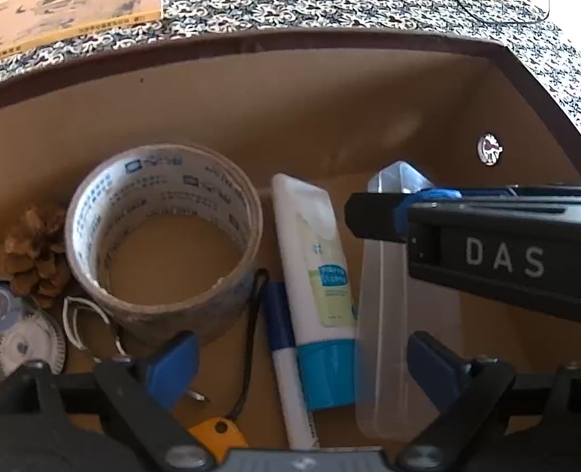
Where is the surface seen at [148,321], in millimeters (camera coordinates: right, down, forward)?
(-56, 34, 151)

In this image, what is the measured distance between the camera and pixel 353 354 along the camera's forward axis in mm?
179

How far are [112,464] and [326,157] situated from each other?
0.674ft

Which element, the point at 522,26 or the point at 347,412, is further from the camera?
the point at 522,26

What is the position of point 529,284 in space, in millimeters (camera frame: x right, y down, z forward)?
(46, 9, 68)

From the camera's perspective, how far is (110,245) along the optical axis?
19.7 centimetres

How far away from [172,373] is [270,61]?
0.432 ft

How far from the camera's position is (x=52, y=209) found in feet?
0.595

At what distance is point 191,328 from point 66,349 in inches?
2.95

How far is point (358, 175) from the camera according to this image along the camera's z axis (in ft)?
0.843

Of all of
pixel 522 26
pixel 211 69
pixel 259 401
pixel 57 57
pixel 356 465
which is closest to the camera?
pixel 356 465

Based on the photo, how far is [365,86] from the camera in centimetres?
19.4

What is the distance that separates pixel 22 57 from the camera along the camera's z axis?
0.305 meters

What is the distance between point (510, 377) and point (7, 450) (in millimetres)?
107

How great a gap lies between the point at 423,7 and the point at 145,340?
1.493 ft

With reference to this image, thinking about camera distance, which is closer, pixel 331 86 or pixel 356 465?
pixel 356 465

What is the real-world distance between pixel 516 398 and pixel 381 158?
0.634 feet

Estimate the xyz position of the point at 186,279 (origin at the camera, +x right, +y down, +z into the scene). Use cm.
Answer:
(-5.4, 2.3, 20.7)

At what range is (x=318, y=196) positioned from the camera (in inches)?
8.86

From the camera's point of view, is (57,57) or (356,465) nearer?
(356,465)

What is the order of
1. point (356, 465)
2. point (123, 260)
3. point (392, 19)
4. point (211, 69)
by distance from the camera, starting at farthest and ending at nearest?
1. point (392, 19)
2. point (123, 260)
3. point (211, 69)
4. point (356, 465)

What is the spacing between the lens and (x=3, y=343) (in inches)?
6.56

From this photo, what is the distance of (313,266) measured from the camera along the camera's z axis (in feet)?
0.650
